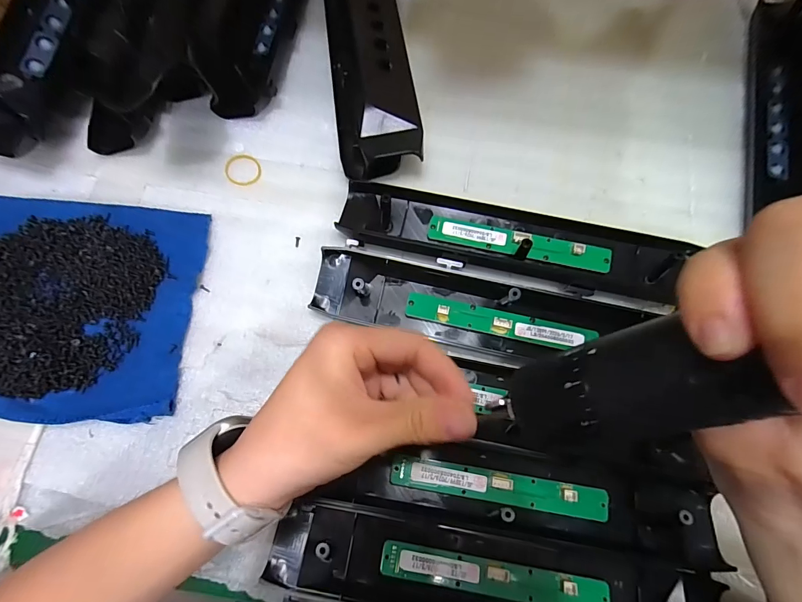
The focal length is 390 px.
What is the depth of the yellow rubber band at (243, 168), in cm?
32.8
